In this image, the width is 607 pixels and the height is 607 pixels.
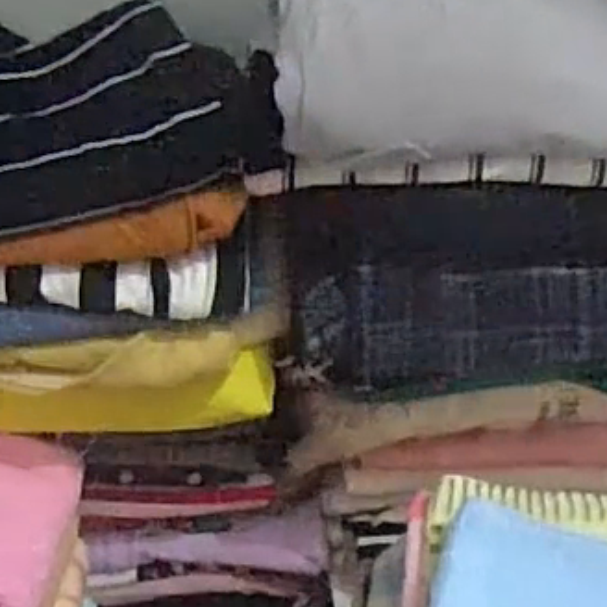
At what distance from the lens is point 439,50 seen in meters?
0.539

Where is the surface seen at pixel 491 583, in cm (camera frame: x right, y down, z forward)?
(9.3, 14.0, 53.5)

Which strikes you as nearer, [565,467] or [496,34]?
[496,34]

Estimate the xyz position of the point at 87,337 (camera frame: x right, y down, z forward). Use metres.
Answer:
(-0.120, 0.019, 0.575)

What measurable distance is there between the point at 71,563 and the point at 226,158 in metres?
0.275

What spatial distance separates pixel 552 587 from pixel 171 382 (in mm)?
230

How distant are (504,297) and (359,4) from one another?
17.8cm

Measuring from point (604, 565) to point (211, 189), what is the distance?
0.916ft

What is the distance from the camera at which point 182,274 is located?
570 mm

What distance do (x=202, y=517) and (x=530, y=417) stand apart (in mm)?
235

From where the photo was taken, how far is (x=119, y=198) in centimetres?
56.0

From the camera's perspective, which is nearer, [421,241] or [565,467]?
[421,241]

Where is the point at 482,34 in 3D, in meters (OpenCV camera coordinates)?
(0.092, -0.140, 0.546)

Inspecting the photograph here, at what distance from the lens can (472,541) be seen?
0.549 m

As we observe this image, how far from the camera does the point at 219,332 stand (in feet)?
1.961

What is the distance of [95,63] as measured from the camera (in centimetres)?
56.9

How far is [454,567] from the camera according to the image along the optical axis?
1.769ft

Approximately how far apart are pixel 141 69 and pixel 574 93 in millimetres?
230

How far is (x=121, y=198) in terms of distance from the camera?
56.0 centimetres

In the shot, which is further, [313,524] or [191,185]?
[313,524]

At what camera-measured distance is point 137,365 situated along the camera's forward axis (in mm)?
584
